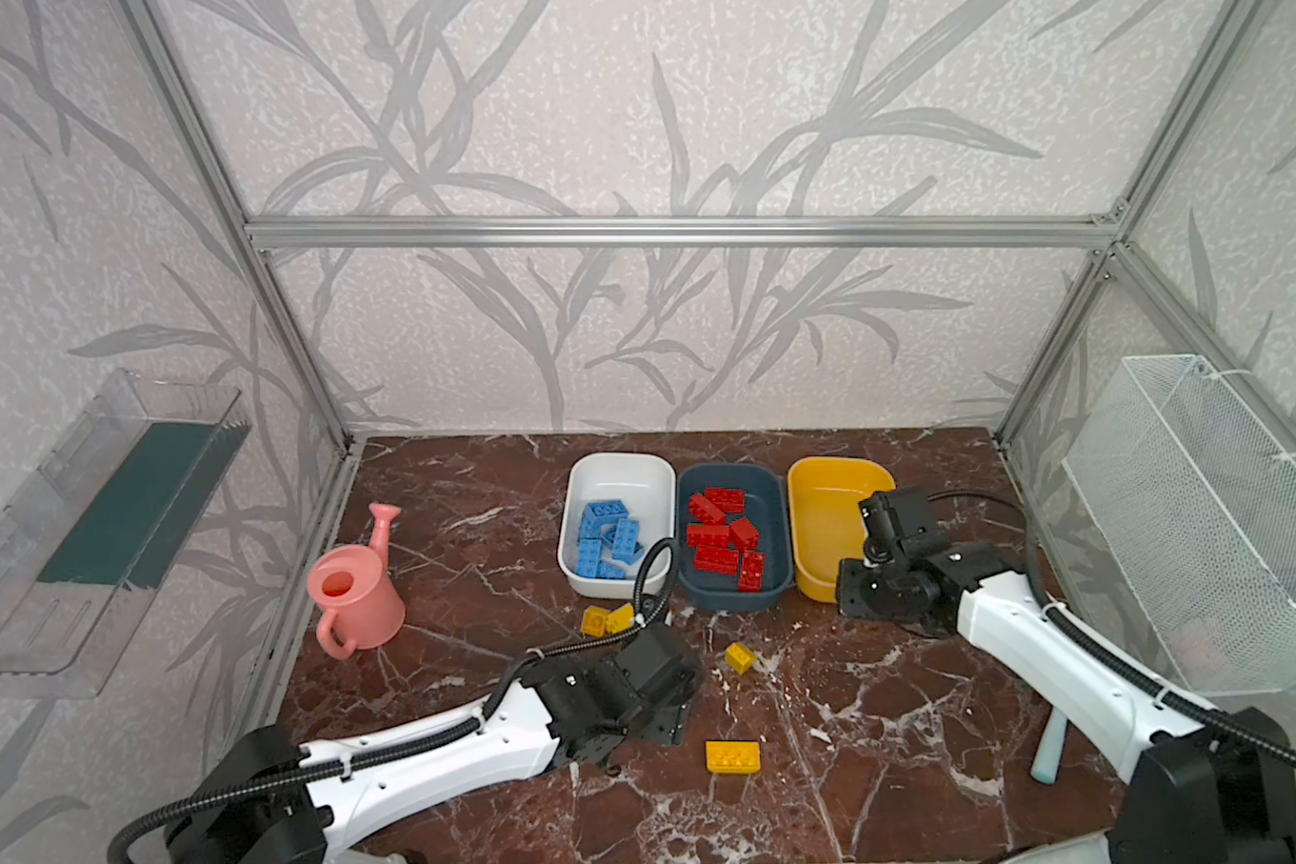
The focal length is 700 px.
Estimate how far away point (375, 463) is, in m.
1.199
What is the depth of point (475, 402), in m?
1.219
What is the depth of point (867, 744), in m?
0.890
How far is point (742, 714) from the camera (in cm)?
91.0
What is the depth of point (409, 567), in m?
1.060
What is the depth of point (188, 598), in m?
0.877
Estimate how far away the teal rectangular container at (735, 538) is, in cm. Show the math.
Endpoints: (735, 464), (735, 611)
True size ≈ 22.9 cm
Apparent size = 611 - 464 = 147 px
Distance = focal length × true size / apparent size = 700 × 22.9 / 147 = 109.0 cm
